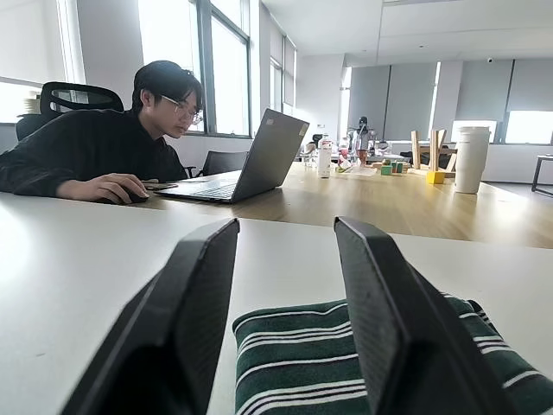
How much distance separates the camera from the surface at <220, 346>? [millimetres]
Answer:
79 mm from the camera.
Identify whichever of the folded T-shirt seen at <346, 360> and the surface at <309, 312> lies farther from the camera.
Answer:
Probably the surface at <309, 312>.
how far is the surface at <309, 312> from the folded T-shirt seen at <346, 360> in real life
[millimetres]
Answer:
They're about 45 mm apart.
How far would I have to move to get from the surface at <73, 195> to the surface at <464, 226> in a straight line? [millimetres]
Answer:
Looks like 835 mm.
What is the Euclidean distance between the surface at <220, 346> and the surface at <262, 299>? [millimetres]
Answer:
It comes to 171 mm.
From where this photo was taken, how far away is the surface at <464, 226>? [millimetres]
Answer:
It's about 505 mm away.
